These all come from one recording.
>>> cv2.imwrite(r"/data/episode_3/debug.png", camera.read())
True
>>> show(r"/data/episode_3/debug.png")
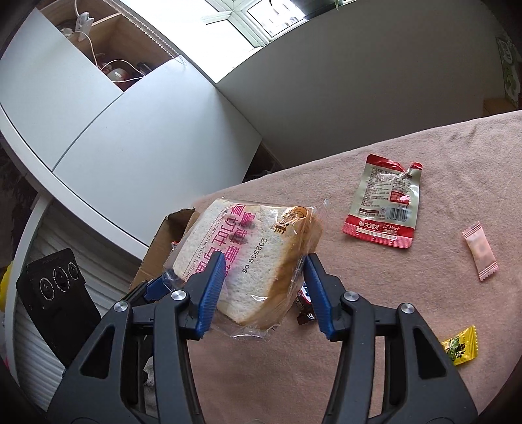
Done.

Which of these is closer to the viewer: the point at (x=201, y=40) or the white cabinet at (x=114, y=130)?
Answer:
white cabinet at (x=114, y=130)
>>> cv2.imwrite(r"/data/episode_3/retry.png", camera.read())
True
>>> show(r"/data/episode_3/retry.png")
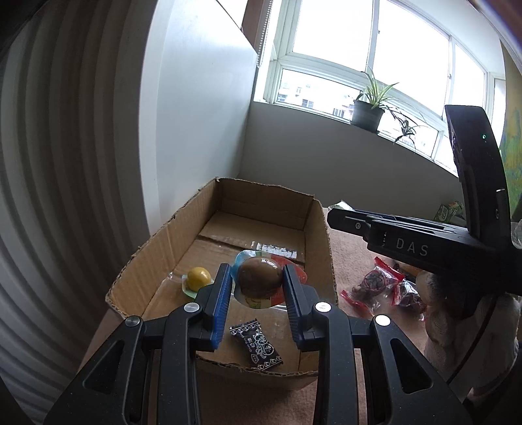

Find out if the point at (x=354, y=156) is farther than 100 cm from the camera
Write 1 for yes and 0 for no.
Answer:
0
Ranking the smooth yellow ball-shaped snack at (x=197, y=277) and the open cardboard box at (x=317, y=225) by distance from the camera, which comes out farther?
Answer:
open cardboard box
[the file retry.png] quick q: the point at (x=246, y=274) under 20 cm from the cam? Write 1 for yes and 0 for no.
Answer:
1
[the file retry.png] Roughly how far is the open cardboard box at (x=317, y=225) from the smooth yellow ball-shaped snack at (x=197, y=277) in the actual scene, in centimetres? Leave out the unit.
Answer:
16.7
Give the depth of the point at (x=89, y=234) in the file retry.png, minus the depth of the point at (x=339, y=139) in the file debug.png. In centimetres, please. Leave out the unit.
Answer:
-47.9
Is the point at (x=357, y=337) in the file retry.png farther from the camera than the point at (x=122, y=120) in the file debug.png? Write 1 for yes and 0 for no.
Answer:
0
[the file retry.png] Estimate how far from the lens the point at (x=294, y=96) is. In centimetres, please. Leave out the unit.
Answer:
134.4
